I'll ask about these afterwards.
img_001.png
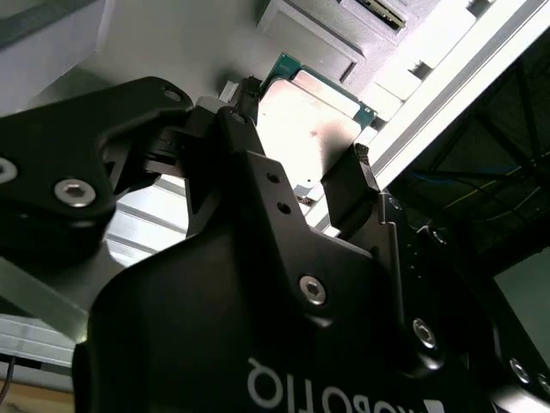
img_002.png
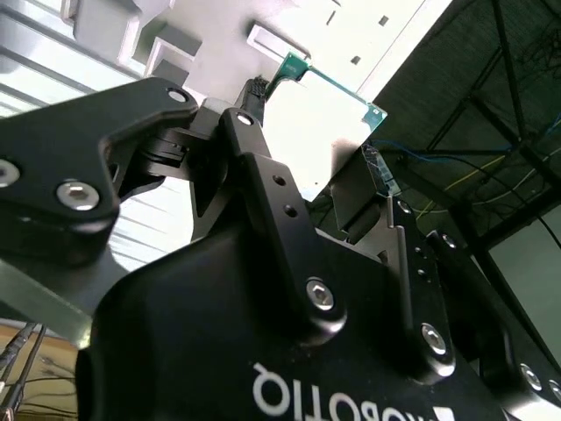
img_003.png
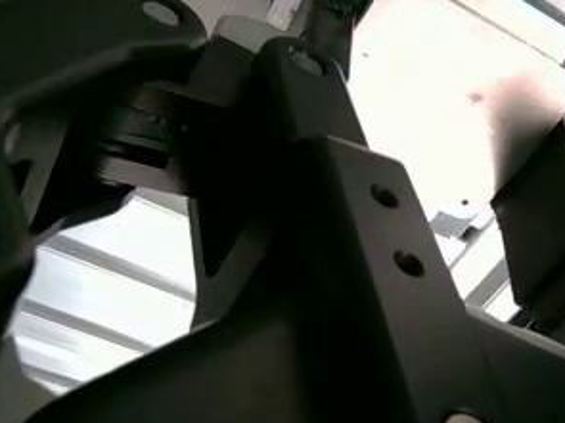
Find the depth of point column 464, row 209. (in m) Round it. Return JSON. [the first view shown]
{"estimate_m": 1.37}
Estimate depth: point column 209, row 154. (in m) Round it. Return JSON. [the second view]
{"estimate_m": 0.11}
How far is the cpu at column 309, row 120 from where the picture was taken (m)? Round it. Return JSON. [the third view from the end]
{"estimate_m": 0.15}
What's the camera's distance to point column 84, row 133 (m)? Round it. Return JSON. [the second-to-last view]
{"estimate_m": 0.08}
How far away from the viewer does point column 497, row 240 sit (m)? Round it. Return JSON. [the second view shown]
{"estimate_m": 1.25}
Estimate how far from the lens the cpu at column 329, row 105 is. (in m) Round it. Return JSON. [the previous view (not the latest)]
{"estimate_m": 0.15}
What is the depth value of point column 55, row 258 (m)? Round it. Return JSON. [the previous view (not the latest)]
{"estimate_m": 0.06}
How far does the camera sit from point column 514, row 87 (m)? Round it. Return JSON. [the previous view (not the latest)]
{"estimate_m": 0.96}
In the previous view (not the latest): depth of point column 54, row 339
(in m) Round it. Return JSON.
{"estimate_m": 0.92}
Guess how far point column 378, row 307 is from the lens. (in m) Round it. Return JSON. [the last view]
{"estimate_m": 0.08}
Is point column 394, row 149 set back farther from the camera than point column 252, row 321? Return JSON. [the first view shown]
{"estimate": true}
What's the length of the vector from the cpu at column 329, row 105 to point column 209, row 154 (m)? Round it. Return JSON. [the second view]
{"estimate_m": 0.06}
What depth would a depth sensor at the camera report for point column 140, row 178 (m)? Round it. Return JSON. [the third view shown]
{"estimate_m": 0.12}
